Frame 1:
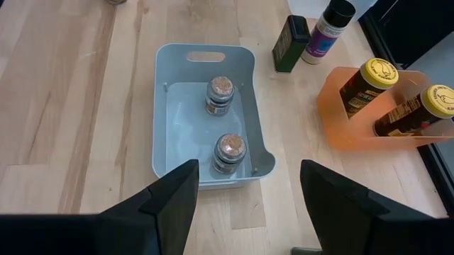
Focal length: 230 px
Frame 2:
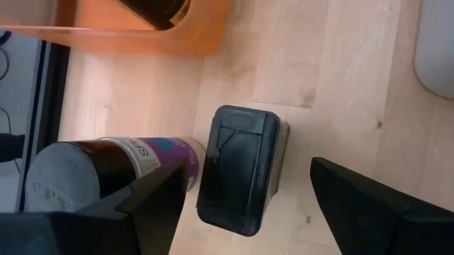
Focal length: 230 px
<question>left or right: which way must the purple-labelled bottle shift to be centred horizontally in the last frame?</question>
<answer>Right</answer>
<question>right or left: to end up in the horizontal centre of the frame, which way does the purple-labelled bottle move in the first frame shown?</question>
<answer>Left</answer>
